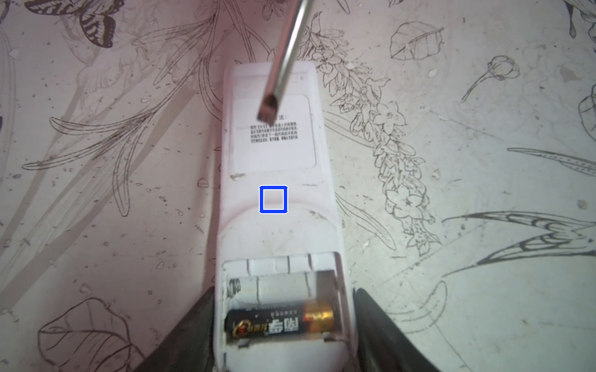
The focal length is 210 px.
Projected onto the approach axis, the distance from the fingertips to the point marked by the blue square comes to 0.02 m.
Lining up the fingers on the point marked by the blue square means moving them 0.00 m to the left and 0.04 m up.
